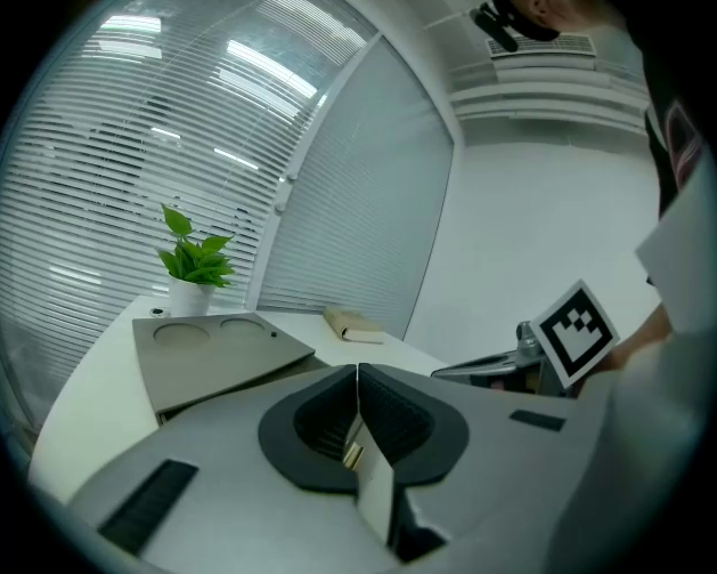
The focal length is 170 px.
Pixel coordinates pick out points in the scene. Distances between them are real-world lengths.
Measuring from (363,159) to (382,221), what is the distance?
307mm

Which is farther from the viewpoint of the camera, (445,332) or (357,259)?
(445,332)

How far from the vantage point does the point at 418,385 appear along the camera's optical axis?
0.260 feet

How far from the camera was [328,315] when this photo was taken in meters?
0.63

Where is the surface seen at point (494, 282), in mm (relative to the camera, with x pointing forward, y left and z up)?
(1033, -960, 31)

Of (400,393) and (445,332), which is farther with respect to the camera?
(445,332)

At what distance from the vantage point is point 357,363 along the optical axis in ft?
1.27

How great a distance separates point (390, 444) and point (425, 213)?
126.4 centimetres

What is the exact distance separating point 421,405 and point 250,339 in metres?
0.28

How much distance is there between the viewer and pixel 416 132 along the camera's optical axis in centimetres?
83.4

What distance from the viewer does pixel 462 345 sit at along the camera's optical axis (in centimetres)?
109.6

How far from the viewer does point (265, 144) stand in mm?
388

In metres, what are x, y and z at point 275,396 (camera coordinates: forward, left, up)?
(0.067, 0.038, -0.051)

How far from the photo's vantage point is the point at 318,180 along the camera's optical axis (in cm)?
54.7

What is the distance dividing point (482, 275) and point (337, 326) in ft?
3.70

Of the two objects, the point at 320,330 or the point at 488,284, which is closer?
the point at 320,330

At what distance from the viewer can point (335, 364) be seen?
0.35 meters

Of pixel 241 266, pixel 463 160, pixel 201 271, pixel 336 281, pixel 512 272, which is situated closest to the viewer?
pixel 201 271

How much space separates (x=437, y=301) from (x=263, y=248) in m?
1.19

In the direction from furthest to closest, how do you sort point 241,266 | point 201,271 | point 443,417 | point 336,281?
point 336,281 → point 241,266 → point 201,271 → point 443,417

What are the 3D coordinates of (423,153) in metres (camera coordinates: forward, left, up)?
(0.927, -0.430, 0.884)

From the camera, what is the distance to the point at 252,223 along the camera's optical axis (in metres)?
0.44

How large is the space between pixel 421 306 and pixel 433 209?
749mm
